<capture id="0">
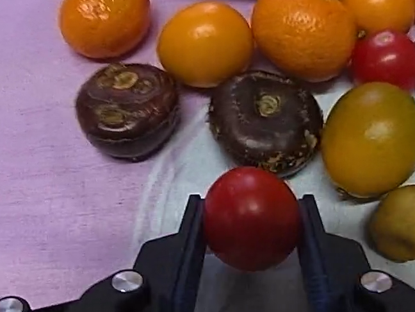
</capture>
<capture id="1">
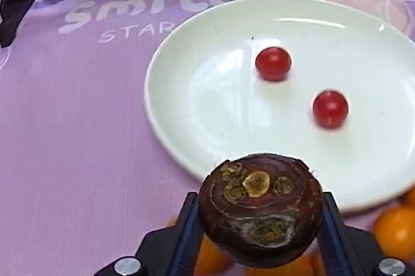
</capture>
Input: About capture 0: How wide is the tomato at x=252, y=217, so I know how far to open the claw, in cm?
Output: I'd put it at 2.7 cm.
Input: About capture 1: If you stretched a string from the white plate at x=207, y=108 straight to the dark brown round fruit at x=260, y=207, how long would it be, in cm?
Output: It's about 18.8 cm.
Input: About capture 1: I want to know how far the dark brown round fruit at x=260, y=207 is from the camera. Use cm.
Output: I'd estimate 10.3 cm.
